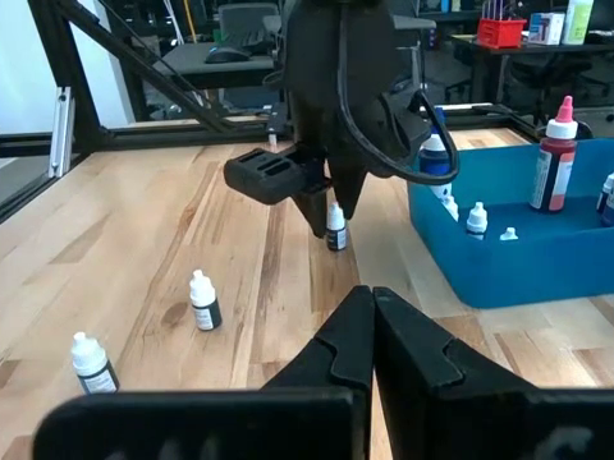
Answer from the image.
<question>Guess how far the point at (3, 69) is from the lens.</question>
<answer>About 232.1 cm from the camera.</answer>
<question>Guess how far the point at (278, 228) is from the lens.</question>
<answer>About 45.6 cm from the camera.</answer>
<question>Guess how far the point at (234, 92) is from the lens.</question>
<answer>About 118.9 cm from the camera.</answer>
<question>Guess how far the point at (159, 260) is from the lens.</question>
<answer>About 41.8 cm from the camera.</answer>
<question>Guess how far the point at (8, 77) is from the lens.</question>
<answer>About 235.0 cm from the camera.</answer>
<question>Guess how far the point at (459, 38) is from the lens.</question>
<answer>About 275.7 cm from the camera.</answer>
